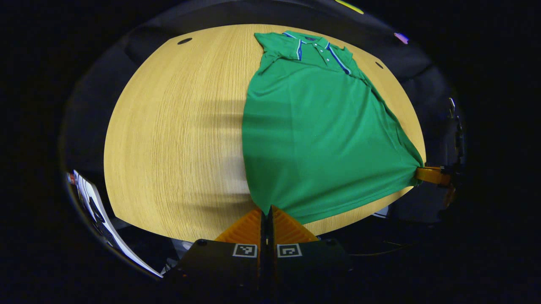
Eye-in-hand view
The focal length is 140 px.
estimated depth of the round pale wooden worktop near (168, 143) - 171 mm.
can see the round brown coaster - No.
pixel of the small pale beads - Not in view.
